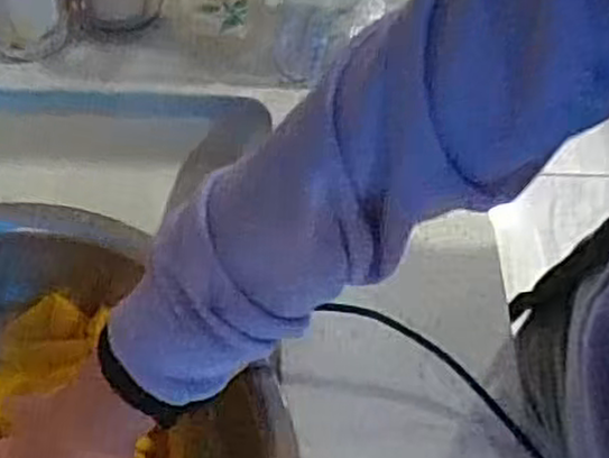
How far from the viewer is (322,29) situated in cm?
61.4

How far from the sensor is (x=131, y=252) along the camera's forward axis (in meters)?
0.533

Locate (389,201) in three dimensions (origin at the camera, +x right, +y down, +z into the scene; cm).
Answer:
(3.5, -1.3, 34.1)

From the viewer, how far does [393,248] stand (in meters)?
0.365

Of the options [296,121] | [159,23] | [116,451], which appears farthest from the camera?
[159,23]

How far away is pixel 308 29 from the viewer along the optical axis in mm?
616

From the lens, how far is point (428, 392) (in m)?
0.521

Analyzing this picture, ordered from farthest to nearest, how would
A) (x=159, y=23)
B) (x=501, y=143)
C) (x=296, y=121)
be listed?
(x=159, y=23) → (x=296, y=121) → (x=501, y=143)

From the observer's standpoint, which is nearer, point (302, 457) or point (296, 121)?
point (296, 121)

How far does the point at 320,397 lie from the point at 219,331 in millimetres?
141

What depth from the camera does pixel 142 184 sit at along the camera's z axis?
0.683 m

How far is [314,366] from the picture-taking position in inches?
20.22

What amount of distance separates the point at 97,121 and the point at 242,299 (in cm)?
29.2

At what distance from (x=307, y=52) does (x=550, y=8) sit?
14.37 inches

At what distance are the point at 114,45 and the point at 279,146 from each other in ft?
0.916

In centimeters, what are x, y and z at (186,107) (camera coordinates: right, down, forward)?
(-9.1, -9.5, 60.2)

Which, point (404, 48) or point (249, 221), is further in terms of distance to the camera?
point (249, 221)

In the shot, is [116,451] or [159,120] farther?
[159,120]

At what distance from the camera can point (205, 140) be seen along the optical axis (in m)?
0.641

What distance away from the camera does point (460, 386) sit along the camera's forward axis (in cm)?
52.3

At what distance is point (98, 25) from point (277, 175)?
293mm

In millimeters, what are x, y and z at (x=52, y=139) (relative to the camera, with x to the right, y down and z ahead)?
(-206, -72, 623)

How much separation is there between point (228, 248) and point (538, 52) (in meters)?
0.162
